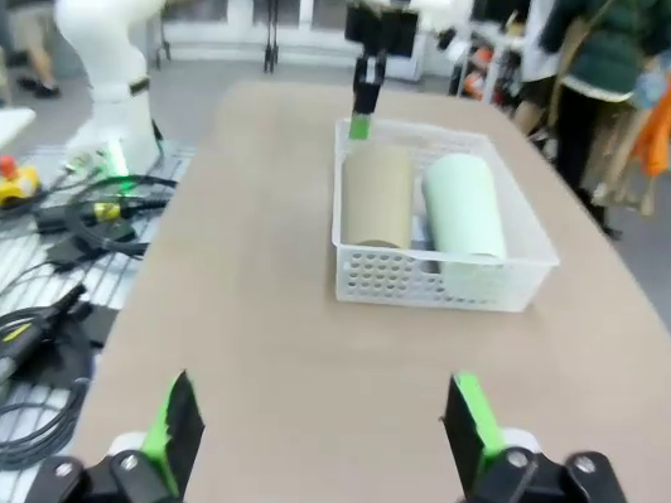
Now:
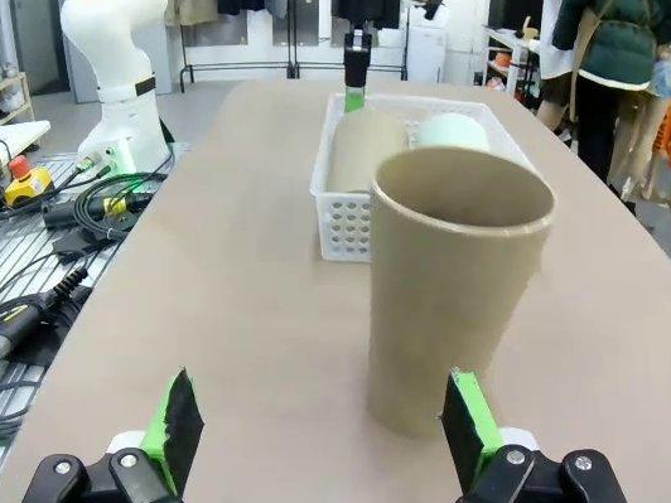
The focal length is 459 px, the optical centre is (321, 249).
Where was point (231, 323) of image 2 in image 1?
[257, 369]
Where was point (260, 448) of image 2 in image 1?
[299, 495]
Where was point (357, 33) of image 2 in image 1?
[371, 62]
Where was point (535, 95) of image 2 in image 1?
[514, 93]
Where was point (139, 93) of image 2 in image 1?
[133, 95]
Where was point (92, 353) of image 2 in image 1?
[123, 400]
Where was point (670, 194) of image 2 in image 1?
[640, 198]
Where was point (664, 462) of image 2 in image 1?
[636, 498]
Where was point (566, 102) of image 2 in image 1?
[546, 104]
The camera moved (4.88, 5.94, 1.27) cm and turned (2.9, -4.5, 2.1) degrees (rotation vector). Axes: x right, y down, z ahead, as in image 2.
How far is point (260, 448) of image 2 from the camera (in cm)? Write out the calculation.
Match in image 1: (299, 495)
Lens distortion: too large to triangulate
Estimated depth ~ 25.4 cm
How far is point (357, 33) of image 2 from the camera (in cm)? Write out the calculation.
Match in image 1: (371, 62)
Lens distortion: too large to triangulate
Estimated depth ~ 50.1 cm
